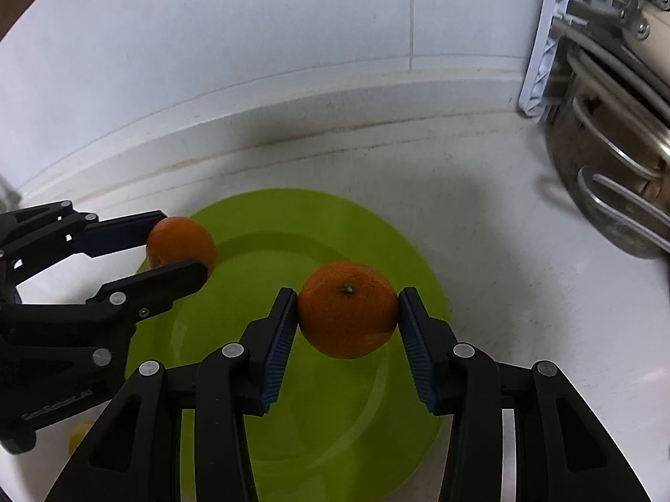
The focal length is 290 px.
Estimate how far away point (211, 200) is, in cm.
23.8
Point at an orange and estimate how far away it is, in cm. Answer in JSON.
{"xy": [347, 304], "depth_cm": 10.3}
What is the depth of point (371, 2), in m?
0.19
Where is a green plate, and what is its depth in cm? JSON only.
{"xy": [347, 430], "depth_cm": 12.4}
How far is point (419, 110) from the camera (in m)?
0.26
